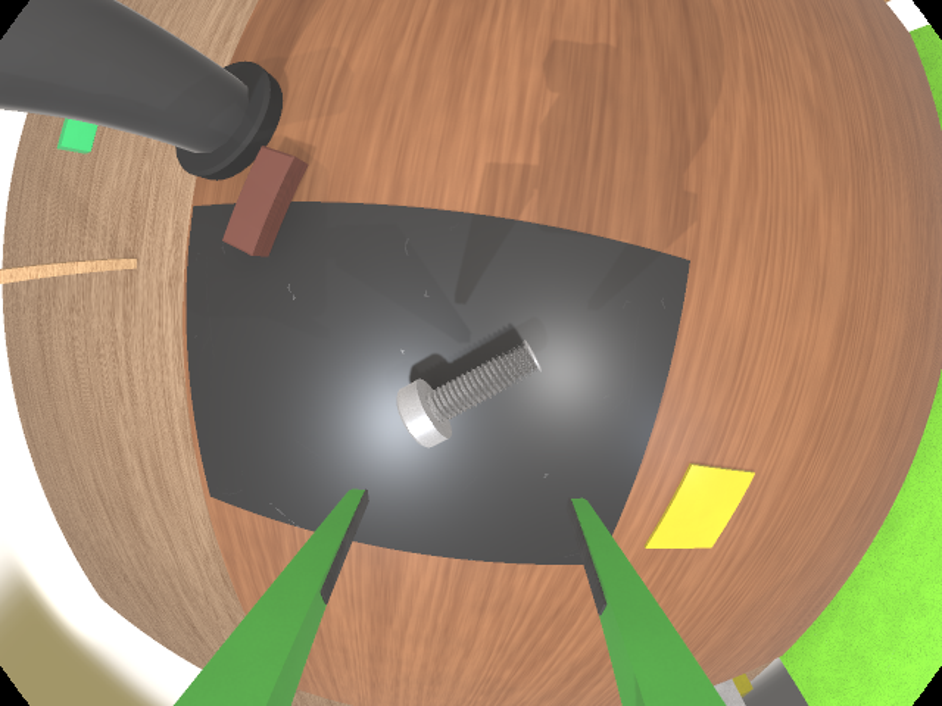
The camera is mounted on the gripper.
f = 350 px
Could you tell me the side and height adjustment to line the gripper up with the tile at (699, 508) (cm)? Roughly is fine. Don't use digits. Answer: nineteen centimetres right, eleven centimetres down
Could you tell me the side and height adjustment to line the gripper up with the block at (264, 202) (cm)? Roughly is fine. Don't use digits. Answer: twelve centimetres left, twelve centimetres up
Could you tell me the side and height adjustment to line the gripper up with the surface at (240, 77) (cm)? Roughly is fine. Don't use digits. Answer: sixteen centimetres left, twenty-two centimetres up
